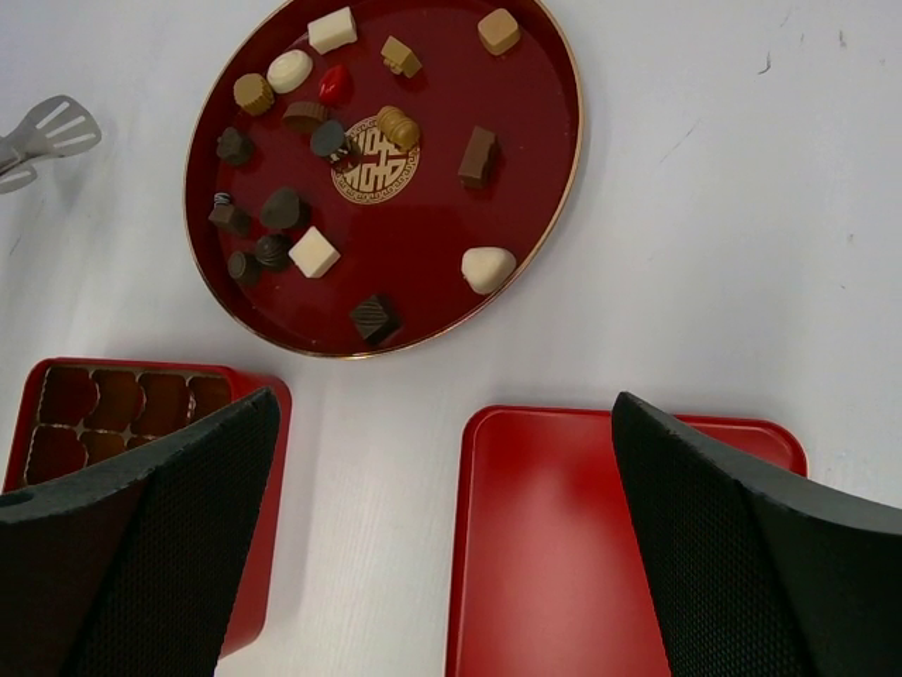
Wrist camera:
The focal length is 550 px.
**Question:** To drag the round plate seen at 402,236 across to the red tray seen at 550,588, does it go up or down in the image?
**Answer:** down

**Question:** In this image, would the red tray seen at 550,588 be right or left of the round plate seen at 402,236?
**Answer:** right

